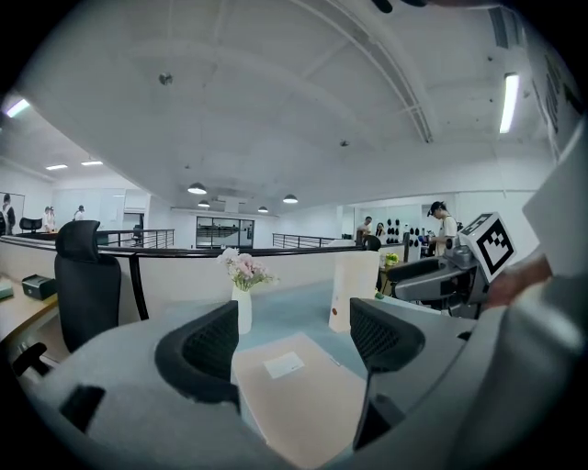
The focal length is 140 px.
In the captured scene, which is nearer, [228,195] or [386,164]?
[386,164]

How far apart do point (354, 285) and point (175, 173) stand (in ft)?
19.729

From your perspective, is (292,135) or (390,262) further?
(292,135)

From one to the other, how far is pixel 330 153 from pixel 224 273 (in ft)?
14.228

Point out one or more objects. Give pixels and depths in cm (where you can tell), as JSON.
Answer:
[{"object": "vase", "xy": [243, 310], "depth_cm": 41.8}, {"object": "flat folder", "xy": [304, 404]}, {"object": "upright folder", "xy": [354, 288], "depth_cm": 48.4}]

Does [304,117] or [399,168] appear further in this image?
[399,168]

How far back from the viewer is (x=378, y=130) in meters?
2.496

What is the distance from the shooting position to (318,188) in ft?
16.849

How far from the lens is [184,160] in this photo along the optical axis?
334.1 centimetres

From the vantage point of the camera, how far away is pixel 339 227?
4.856 metres

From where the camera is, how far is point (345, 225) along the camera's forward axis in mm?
5275

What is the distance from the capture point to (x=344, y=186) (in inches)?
165.61

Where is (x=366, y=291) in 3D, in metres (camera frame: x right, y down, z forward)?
(0.313, 0.255, 0.527)

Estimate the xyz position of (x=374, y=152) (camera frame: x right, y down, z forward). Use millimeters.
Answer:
(2321, -2286, 3293)

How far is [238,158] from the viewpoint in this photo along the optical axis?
3938 mm

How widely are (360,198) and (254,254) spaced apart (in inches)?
153.75

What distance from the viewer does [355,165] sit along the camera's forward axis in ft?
12.544

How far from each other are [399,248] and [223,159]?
5227 mm
